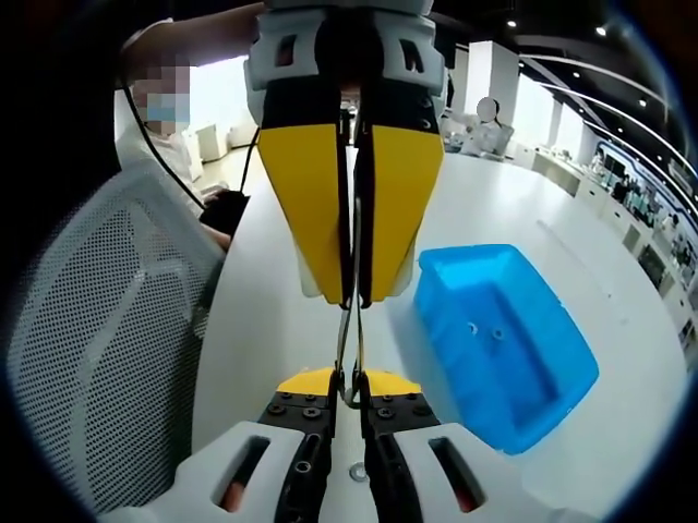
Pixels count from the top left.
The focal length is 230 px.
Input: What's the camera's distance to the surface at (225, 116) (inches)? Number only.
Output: 119.5
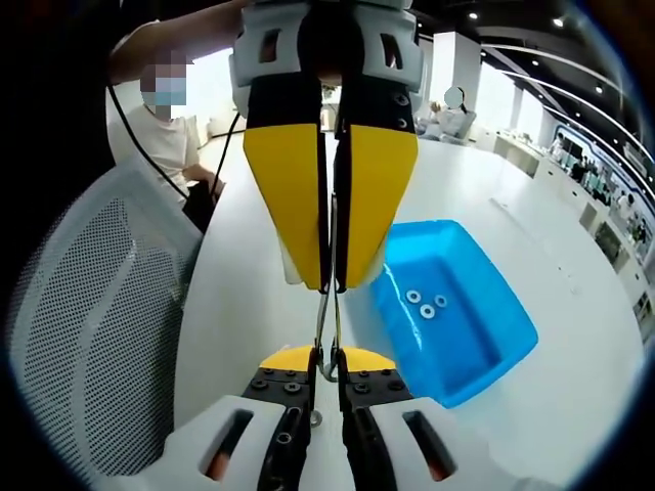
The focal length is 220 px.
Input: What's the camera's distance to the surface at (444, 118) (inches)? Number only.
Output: 63.7
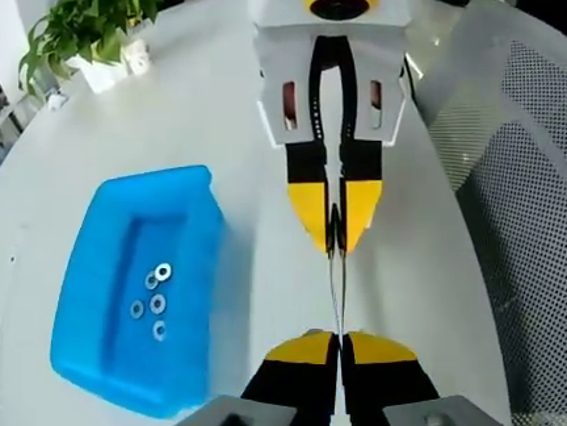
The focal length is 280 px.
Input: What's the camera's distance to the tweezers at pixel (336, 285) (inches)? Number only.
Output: 7.1
